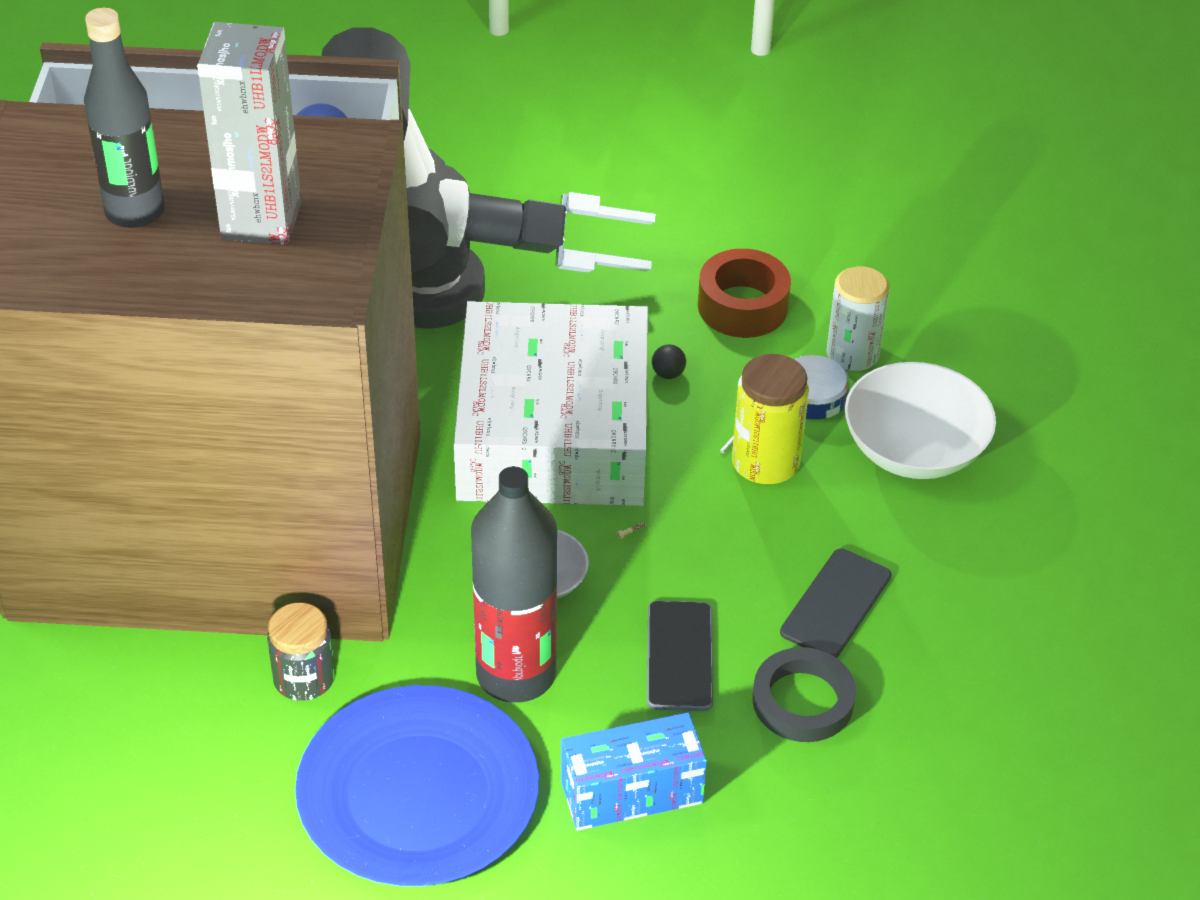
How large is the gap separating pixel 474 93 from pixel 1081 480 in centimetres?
104.4

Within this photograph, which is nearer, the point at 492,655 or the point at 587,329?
the point at 492,655

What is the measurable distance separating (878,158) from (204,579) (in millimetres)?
1171

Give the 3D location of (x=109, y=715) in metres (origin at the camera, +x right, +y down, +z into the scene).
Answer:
(-0.525, 0.284, 2.412)

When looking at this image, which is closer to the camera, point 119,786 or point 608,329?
point 119,786

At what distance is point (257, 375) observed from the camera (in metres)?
2.197

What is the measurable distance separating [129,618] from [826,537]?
31.27 inches

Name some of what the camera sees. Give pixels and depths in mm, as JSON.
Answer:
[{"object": "ball", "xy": [669, 361], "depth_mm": 2750}, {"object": "box", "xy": [250, 132], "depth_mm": 2123}]

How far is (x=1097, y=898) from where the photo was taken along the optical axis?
2278 mm

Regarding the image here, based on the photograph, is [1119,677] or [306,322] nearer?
[306,322]

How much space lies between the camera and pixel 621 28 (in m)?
3.278

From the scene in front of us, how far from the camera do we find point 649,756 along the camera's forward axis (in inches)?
90.31

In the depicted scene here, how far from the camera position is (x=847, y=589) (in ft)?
8.339

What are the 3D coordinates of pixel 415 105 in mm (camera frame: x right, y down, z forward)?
(-257, -481, 3145)

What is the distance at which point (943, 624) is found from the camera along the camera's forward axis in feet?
8.267

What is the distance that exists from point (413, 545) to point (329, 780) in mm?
342

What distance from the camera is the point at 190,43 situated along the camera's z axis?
3.234 meters

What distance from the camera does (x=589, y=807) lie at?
229.7cm
